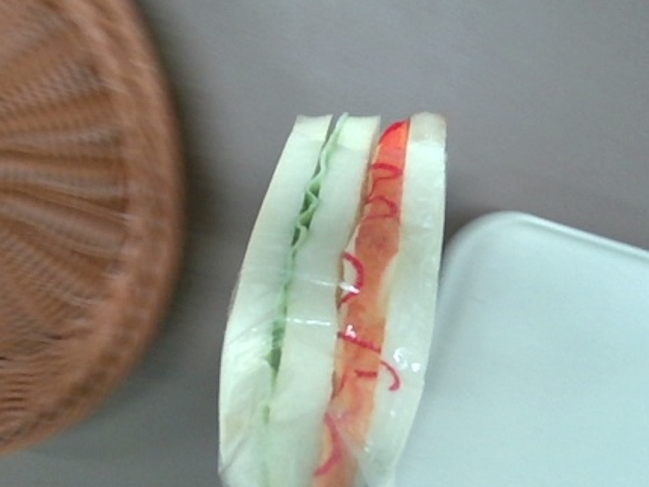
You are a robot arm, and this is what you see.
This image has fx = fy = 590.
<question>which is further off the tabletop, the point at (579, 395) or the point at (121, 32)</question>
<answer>the point at (121, 32)</answer>
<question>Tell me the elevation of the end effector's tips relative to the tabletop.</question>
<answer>159mm</answer>
